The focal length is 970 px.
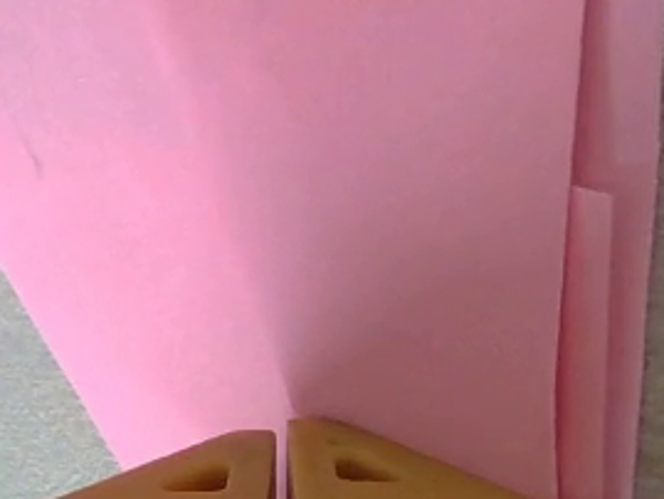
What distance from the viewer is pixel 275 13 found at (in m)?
0.083

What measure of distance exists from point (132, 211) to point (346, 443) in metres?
0.034

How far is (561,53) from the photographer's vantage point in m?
0.069

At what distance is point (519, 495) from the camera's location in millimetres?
81

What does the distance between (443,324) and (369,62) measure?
0.074 ft

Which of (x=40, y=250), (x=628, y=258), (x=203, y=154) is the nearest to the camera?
(x=628, y=258)

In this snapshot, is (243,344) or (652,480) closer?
(652,480)

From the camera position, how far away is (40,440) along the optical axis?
0.128m

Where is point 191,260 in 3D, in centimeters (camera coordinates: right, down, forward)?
(-1.4, 0.1, 10.0)

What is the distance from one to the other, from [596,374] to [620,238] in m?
0.011

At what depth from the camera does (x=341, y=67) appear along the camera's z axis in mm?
80

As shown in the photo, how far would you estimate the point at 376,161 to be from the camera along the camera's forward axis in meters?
0.082

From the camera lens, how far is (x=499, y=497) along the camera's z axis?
7.9 centimetres

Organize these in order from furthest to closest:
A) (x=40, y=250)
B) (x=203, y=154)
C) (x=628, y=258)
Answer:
1. (x=40, y=250)
2. (x=203, y=154)
3. (x=628, y=258)

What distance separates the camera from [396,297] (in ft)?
0.279

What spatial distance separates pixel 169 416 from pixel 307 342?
0.081 ft

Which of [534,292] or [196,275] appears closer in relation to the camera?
[534,292]

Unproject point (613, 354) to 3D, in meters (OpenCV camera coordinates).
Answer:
(0.021, 0.008, 0.075)

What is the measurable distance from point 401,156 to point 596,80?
0.71 inches

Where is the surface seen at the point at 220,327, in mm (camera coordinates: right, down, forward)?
(-11, 8, 100)

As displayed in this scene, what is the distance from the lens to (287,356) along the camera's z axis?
0.313 ft

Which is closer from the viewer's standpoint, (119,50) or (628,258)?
(628,258)
